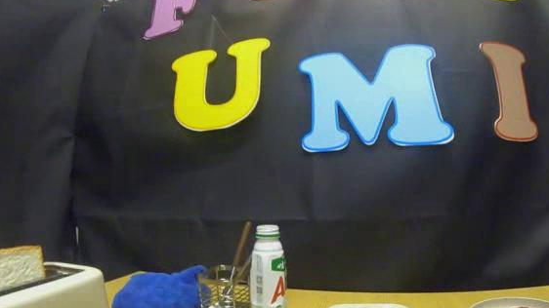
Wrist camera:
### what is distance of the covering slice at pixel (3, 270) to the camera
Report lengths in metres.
0.221 metres

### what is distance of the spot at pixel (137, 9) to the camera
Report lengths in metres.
1.099 metres

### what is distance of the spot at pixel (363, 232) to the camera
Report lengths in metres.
0.680 metres

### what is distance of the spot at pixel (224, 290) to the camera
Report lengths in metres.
0.499 metres

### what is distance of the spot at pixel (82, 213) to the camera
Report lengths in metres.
0.980 metres

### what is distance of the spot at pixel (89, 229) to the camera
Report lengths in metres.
0.959 metres

